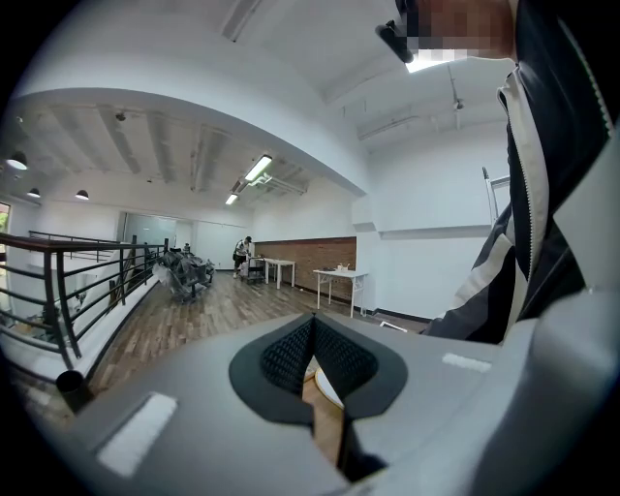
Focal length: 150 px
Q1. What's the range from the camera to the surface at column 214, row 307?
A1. 2.20 metres, roughly.

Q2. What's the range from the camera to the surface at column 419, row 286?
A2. 1.93 metres, roughly.

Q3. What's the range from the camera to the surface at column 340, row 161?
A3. 1.86 metres, roughly.

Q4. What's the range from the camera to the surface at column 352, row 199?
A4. 2.67 metres, roughly.

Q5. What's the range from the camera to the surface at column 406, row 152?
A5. 2.01 metres, roughly.

